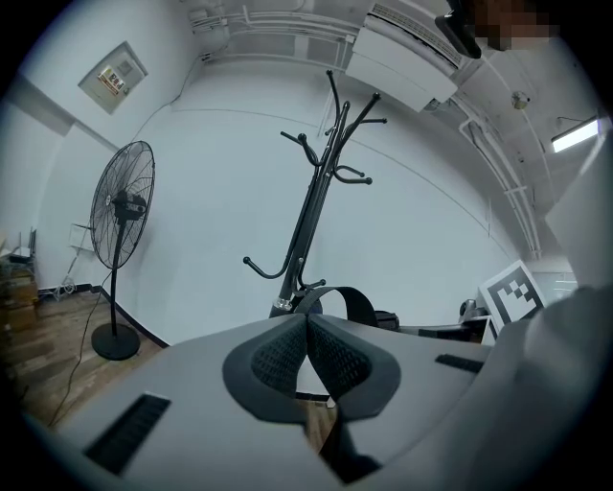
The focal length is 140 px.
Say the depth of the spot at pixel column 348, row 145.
Roughly 111.2 cm
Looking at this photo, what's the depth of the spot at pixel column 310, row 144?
Roughly 106.9 cm
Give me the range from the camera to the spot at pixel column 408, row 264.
Roughly 108.7 cm
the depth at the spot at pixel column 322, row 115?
Roughly 110.5 cm
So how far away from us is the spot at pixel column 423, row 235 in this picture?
Roughly 113.4 cm
